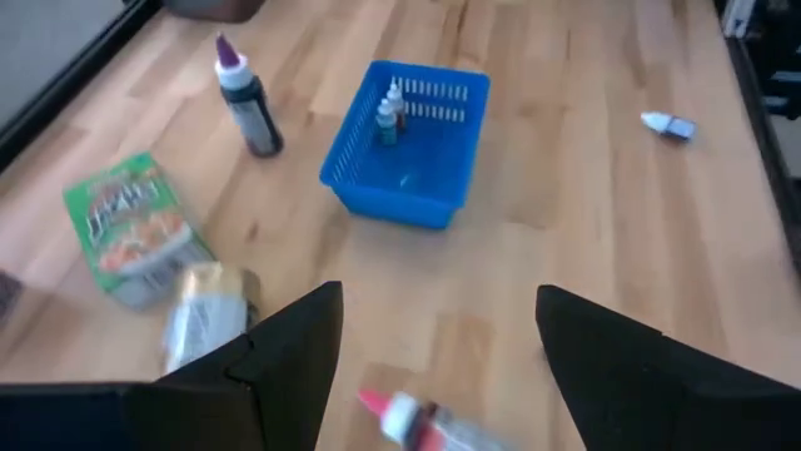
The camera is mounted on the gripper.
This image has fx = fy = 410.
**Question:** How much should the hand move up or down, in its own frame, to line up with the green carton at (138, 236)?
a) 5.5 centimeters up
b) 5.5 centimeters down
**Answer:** b

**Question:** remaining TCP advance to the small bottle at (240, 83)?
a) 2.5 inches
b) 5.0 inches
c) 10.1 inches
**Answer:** c

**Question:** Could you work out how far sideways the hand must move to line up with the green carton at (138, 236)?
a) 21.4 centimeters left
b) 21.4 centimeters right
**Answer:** a

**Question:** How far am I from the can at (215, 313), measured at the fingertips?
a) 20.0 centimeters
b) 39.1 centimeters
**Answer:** a

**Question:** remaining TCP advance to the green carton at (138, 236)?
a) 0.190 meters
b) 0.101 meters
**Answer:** a

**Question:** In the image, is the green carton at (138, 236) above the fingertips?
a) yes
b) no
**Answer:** a

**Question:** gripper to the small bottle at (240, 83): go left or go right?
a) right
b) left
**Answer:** b

